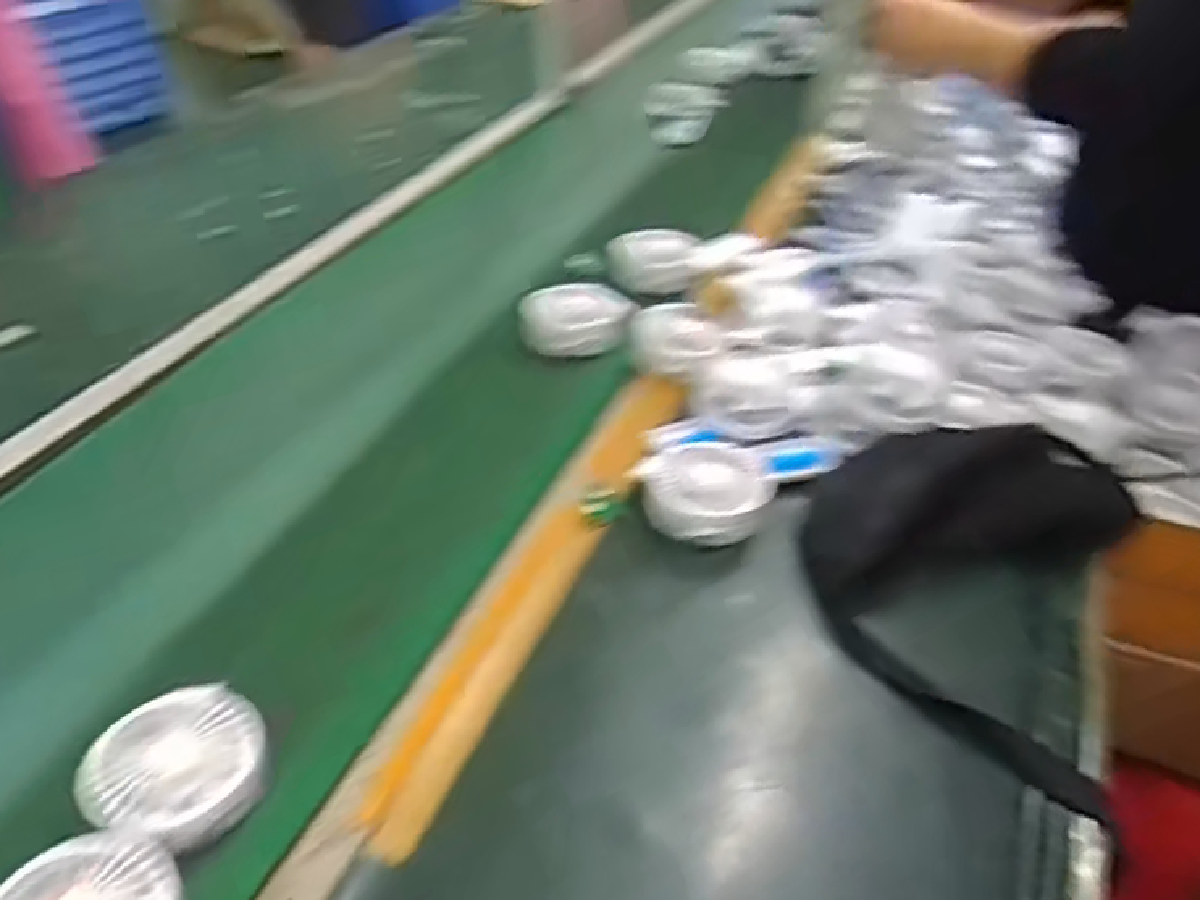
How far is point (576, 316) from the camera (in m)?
0.888
